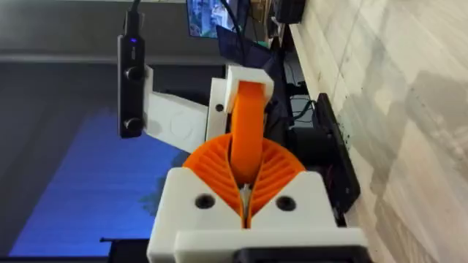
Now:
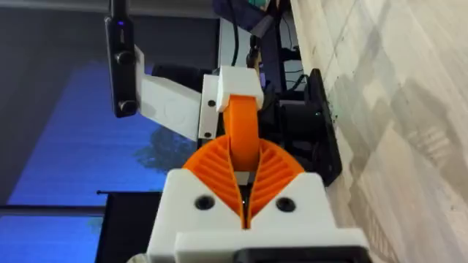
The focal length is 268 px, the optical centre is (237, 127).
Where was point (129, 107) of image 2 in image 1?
[135, 124]
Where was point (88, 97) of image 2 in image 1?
[96, 143]
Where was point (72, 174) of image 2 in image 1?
[75, 222]
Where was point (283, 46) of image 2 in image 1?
[288, 82]
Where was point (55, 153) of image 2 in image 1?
[60, 200]
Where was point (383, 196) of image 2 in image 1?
[411, 210]
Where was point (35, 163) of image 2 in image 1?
[39, 211]
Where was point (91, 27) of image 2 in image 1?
[103, 77]
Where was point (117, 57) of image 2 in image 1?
[126, 72]
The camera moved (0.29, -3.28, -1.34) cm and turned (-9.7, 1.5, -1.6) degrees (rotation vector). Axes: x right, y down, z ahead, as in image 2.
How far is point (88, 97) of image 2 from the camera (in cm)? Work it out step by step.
Same point in image 1: (96, 143)
Lens distortion: small
With the camera's turn undone = (96, 143) rotated by (9.7, -1.5, 1.6) degrees = (86, 93)
Shift in y = 93 - 97 = -4 px, too small to triangulate
Depth by eye ≈ 222.6 cm
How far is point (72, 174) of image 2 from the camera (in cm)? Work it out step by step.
Same point in image 1: (75, 222)
Lens distortion: small
With the camera's turn undone = (75, 222) rotated by (9.7, -1.5, 1.6) degrees = (71, 170)
Shift in y = 170 - 174 = -4 px, too small to triangulate
Depth by eye ≈ 199.1 cm
